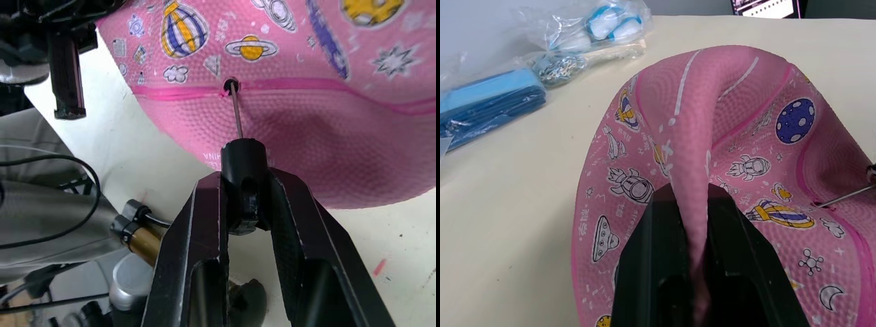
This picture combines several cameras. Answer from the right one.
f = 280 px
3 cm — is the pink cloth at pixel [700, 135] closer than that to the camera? No.
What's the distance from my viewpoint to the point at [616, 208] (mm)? About 114 mm from the camera.
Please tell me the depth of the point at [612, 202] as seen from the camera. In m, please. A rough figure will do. Looks like 0.12 m.
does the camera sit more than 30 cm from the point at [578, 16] Yes.
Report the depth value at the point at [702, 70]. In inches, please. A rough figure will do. Its depth is about 3 in.
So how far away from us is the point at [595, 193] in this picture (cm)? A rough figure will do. 12 cm, roughly.
